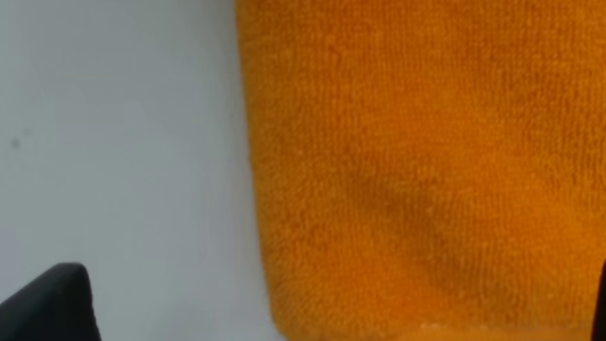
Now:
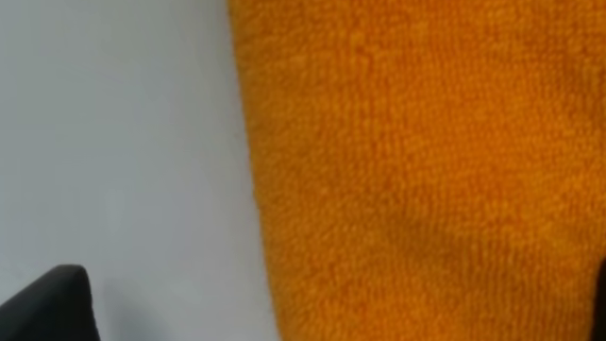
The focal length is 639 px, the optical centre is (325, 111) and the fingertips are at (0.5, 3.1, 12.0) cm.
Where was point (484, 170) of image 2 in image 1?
[418, 142]
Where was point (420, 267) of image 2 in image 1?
[369, 216]
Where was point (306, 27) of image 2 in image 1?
[294, 29]
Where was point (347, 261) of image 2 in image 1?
[314, 209]
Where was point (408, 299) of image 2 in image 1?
[360, 242]
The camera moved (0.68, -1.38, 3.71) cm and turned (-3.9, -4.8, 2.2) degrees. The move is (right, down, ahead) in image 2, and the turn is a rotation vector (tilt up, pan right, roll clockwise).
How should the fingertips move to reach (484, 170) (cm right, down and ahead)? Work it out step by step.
In image 1: (418, 142)
Lens distortion: small
With the camera's turn undone = (418, 142) rotated by (3.9, 4.8, -2.2) degrees = (474, 94)
Disparity in y = 94 - 170 = -76 px
Pixels from centre = 94 - 111 = -17 px
Depth = (focal length * move down - pixels from centre * move ahead) / disparity = (639 * (-1.38) - (-17) * 3.71) / (-76) = (-881.82 - (-63.07)) / (-76) = -818.75 / (-76) = 10.8 cm
Right of the camera = (x - centre x) * depth / focal length = (484 - 325) * 10.8 / 639 = 2.7 cm
Down from the camera = (y - centre y) * depth / focal length = (170 - 111) * 10.8 / 639 = 1.0 cm
From the fingertips = (right, down, depth) - fingertips = (2.7, 1.0, 10.8) - (0.5, 3.1, 12.0) = (2.2, -2.1, -1.2) cm
Between the fingers? no
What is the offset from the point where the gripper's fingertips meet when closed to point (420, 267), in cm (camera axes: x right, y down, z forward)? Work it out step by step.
In image 1: (369, 216)
Lens distortion: small
With the camera's turn undone = (369, 216) rotated by (3.9, 4.8, -2.2) degrees = (426, 170)
Disparity in y = 170 - 267 = -97 px
Pixels from centre = 170 - 111 = 59 px
Depth = (focal length * move down - pixels from centre * move ahead) / disparity = (639 * (-1.38) - 59 * 3.71) / (-97) = (-881.82 - 218.89) / (-97) = -1100.71 / (-97) = 11.3 cm
Right of the camera = (x - centre x) * depth / focal length = (420 - 325) * 11.3 / 639 = 1.7 cm
Down from the camera = (y - centre y) * depth / focal length = (267 - 111) * 11.3 / 639 = 2.8 cm
From the fingertips = (right, down, depth) - fingertips = (1.7, 2.8, 11.3) - (0.5, 3.1, 12.0) = (1.2, -0.3, -0.7) cm
Between the fingers? yes
